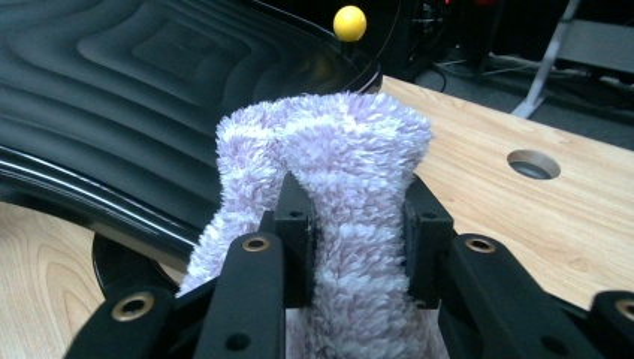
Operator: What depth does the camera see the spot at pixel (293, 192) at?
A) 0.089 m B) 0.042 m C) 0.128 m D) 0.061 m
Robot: A
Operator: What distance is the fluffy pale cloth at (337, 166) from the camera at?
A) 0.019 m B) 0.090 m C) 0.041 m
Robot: B
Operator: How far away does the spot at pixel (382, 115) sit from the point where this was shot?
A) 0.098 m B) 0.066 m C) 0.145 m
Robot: A
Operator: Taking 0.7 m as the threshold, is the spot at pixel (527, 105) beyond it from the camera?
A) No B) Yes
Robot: B
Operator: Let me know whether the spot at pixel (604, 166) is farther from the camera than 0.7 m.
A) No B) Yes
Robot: A
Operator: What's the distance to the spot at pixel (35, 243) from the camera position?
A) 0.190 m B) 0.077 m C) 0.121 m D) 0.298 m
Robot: D
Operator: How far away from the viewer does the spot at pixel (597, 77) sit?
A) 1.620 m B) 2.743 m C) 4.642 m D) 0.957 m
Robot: A
